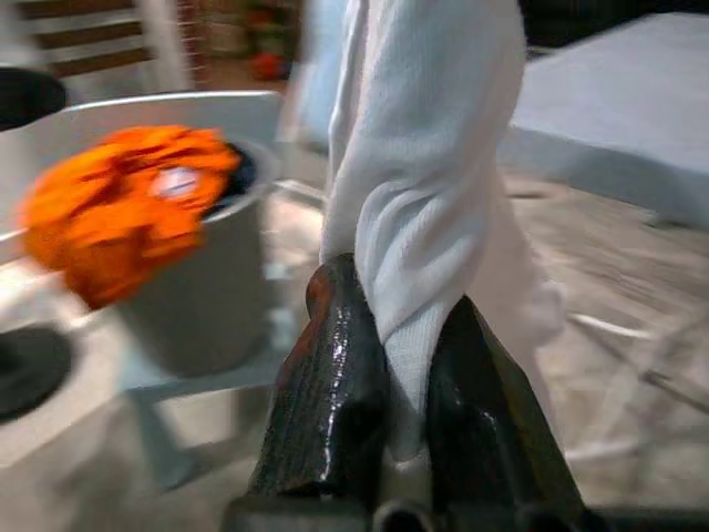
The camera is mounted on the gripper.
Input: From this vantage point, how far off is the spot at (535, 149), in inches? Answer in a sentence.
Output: In camera coordinates, the spot at (535, 149) has a depth of 16 inches.
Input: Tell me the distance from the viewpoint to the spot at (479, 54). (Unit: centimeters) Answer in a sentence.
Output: The spot at (479, 54) is at a depth of 6 centimeters.
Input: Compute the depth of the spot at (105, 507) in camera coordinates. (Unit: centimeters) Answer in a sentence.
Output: The spot at (105, 507) sits 83 centimeters from the camera.
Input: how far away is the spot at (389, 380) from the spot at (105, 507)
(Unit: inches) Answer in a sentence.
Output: The spot at (105, 507) and the spot at (389, 380) sit about 39 inches from each other.
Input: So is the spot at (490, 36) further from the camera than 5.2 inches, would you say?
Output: no
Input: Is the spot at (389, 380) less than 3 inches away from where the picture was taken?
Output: yes
